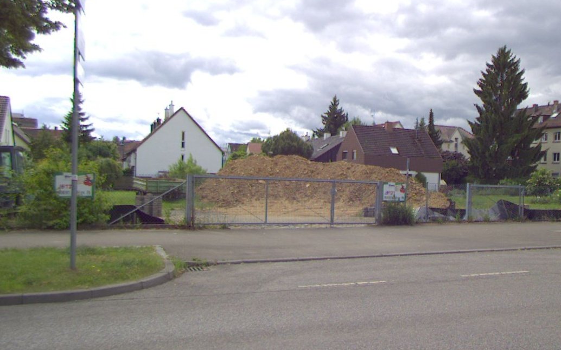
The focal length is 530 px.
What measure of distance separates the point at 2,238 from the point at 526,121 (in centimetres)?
6825

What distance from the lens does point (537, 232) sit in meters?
14.3

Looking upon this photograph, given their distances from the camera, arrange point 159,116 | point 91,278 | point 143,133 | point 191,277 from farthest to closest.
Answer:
point 159,116 > point 143,133 > point 191,277 > point 91,278

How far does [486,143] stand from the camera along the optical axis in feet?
232

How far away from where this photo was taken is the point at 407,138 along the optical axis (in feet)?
221

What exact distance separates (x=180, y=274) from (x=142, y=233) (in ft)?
13.1

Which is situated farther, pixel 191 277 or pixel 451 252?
pixel 451 252

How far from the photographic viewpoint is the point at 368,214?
1966 centimetres

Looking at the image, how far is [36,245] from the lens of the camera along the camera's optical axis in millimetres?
10291

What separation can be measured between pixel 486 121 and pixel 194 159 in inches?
1526

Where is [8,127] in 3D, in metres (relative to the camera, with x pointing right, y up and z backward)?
(-30.10, 5.05, -63.87)

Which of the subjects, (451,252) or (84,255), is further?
(451,252)

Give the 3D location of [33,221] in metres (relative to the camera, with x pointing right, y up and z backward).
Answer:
(-5.71, -1.05, -13.25)

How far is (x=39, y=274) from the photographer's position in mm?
7603

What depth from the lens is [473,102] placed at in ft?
247

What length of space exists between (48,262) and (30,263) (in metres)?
0.24

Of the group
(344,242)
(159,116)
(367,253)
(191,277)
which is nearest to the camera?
(191,277)

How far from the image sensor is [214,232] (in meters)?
13.0

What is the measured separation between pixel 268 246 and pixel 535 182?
59147mm

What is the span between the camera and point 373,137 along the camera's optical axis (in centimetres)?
6574

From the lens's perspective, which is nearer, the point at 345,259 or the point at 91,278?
the point at 91,278

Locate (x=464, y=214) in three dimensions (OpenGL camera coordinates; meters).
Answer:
(6.23, -1.29, -17.45)

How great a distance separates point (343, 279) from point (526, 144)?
227ft
